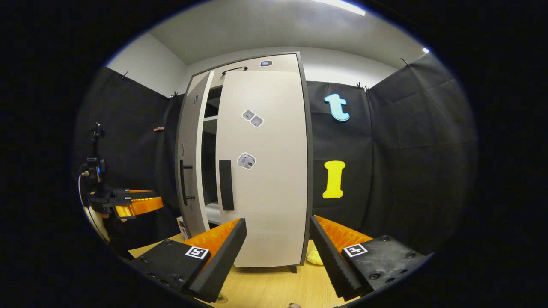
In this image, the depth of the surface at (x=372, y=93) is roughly 0.94 meters.
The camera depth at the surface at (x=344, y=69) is 1.15 meters.
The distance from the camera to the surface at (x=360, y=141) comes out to 1.04 meters.
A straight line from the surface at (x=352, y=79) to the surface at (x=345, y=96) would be 0.41 meters long.
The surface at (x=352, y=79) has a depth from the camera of 1.14 meters.
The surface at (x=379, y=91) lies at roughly 0.81 meters from the camera.
